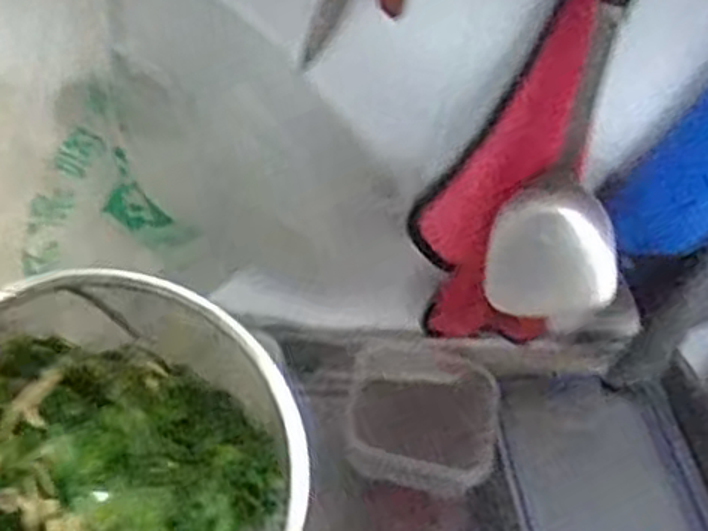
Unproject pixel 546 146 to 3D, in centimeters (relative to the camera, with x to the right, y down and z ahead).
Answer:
(13.4, -8.4, 69.0)

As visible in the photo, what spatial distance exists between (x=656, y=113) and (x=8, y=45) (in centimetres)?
48.7

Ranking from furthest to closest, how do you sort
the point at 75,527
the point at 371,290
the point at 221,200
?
1. the point at 371,290
2. the point at 221,200
3. the point at 75,527

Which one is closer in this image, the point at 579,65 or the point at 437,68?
the point at 579,65

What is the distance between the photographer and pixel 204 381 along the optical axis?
1.638 ft

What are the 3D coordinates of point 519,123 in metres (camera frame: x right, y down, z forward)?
(0.117, -0.101, 0.702)

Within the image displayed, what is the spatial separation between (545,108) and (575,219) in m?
0.08

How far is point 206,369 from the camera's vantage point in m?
0.50

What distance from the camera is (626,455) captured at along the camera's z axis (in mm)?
982

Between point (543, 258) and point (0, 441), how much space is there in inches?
16.25

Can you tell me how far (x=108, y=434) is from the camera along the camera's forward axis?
48.3cm

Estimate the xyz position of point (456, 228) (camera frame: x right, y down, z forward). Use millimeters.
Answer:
(80, -29, 773)

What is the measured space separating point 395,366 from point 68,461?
0.49 m

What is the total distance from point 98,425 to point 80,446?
0.01 m

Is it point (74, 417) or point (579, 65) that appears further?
point (579, 65)

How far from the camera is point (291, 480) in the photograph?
0.49 m

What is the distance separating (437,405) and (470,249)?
22.3cm

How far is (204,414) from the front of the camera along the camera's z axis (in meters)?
0.49

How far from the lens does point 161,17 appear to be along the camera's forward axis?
1.909ft

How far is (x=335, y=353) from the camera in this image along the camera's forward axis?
0.91 m

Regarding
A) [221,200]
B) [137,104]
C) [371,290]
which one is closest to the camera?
[137,104]

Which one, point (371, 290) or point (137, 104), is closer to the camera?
point (137, 104)

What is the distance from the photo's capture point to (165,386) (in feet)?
1.63
